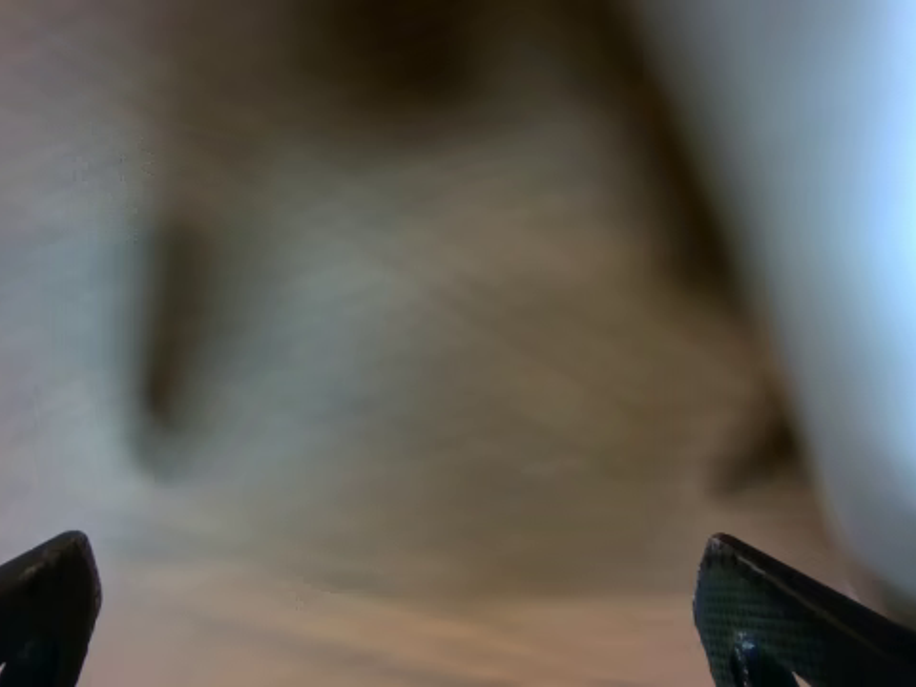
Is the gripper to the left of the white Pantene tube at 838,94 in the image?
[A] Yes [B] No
A
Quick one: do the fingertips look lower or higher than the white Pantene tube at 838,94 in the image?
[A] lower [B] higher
A
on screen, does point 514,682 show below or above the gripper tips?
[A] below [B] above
A
